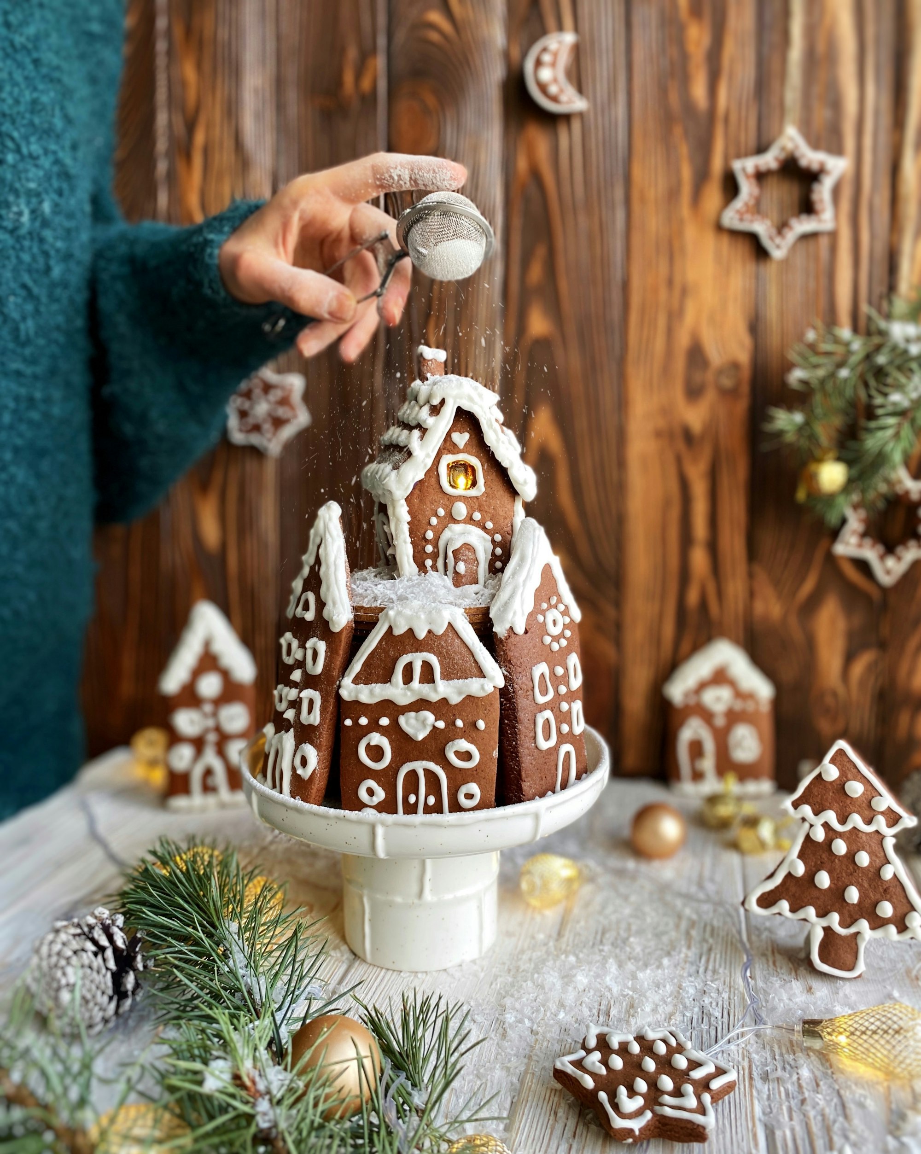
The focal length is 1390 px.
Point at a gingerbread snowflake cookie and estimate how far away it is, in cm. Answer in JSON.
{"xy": [645, 1084], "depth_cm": 63.6}
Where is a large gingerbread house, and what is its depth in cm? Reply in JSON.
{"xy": [435, 628], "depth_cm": 68.3}
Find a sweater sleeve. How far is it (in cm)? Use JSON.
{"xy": [167, 352], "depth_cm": 92.0}
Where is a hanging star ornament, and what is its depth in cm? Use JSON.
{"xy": [773, 163], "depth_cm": 96.0}
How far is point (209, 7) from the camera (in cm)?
100.8
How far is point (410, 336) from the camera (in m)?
0.752
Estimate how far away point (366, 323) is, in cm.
79.3
